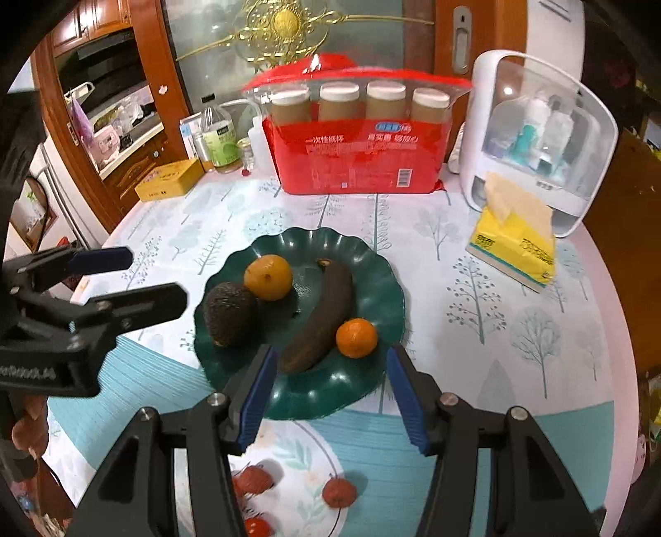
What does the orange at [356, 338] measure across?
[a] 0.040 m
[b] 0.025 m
a
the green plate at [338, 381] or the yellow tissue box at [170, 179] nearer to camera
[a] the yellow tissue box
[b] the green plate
b
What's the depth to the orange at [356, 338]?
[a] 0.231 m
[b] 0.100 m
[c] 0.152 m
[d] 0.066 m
a
